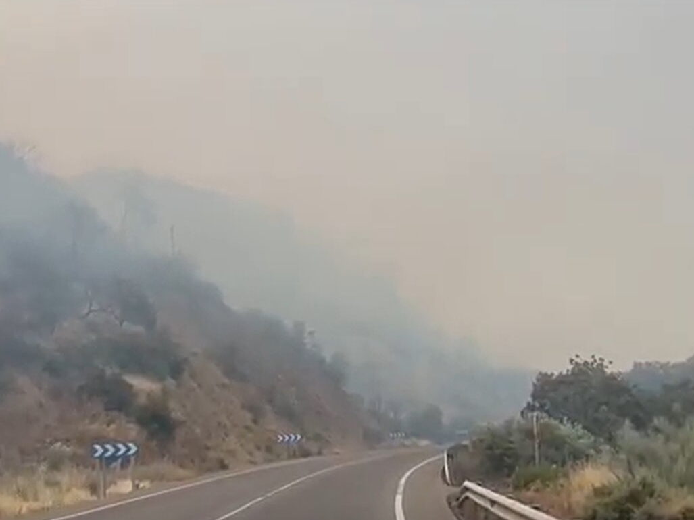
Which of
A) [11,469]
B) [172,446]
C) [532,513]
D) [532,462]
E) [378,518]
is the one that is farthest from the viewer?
[172,446]

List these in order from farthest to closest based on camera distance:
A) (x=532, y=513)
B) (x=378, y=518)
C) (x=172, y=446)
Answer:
1. (x=172, y=446)
2. (x=378, y=518)
3. (x=532, y=513)

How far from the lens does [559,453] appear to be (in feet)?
113

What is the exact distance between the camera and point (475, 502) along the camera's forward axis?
21.7m

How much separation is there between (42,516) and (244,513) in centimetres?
380

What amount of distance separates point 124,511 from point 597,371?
32.3m

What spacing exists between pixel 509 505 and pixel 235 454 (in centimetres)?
5162

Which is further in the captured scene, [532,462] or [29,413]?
[29,413]

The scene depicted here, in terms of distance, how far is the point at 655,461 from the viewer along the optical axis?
23.8 m

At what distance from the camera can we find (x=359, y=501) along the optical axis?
27.1 m

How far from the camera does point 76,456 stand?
53.5 m

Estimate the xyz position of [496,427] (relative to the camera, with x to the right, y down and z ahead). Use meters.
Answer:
(4.92, 5.51, 42.89)

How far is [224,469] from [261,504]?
29947 mm

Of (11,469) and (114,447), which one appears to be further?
(11,469)

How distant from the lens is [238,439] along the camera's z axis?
74.0 meters

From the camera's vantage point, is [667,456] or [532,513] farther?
[667,456]

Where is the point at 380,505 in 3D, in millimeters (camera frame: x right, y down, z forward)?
(650, 4832, 25565)

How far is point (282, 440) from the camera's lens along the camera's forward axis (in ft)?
246

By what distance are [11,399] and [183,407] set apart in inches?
379

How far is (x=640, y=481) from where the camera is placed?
699 inches

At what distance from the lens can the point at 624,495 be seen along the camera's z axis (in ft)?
55.6

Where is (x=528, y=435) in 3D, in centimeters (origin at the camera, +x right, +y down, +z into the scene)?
(542, 523, 3887)

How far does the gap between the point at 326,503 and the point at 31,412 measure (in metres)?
42.5
